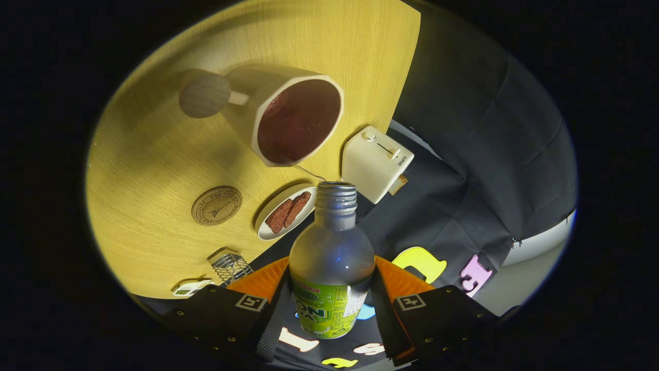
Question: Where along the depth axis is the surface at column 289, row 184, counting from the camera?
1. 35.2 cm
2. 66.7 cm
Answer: 1

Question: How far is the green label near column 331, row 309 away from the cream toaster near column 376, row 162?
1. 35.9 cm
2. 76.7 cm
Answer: 1

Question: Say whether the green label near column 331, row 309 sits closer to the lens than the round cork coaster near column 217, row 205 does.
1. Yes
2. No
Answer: 1

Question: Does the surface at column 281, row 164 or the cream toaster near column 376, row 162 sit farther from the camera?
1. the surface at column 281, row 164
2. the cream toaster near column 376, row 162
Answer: 2

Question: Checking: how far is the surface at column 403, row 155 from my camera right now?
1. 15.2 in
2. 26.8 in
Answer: 1

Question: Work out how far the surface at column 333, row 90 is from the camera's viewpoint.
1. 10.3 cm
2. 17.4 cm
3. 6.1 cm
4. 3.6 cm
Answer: 1

